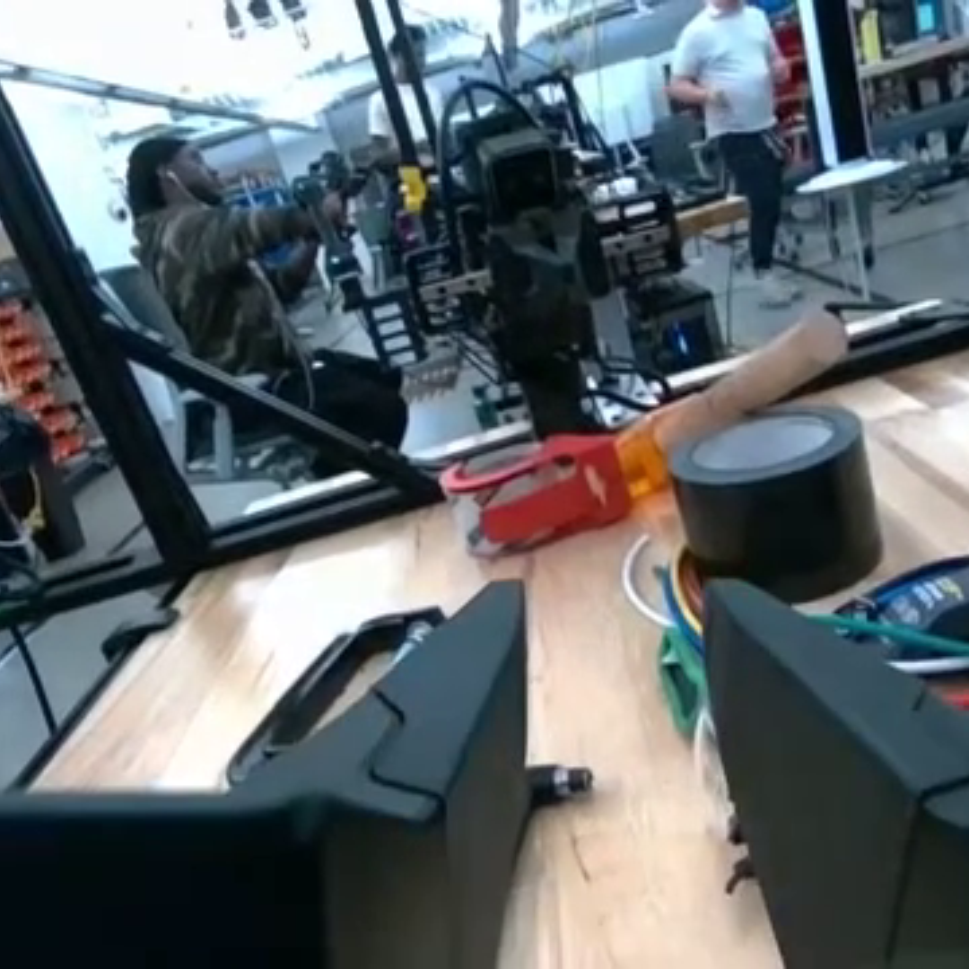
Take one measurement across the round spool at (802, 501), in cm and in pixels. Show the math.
Real span ≈ 9.9 cm
Edges: (685, 527), (871, 486)
Apparent span = √((871 − 685)² + (527 − 486)²) = 190 px
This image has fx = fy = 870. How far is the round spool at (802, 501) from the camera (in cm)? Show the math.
Depth = focal length × real span / apparent span = 870 × 9.9 / 190 = 45.3 cm
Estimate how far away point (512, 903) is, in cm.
32.2
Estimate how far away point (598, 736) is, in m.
0.398
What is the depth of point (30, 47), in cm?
436.9
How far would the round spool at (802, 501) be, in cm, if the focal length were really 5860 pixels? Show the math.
Depth = focal length × real span / apparent span = 5860 × 9.9 / 190 = 305.3 cm
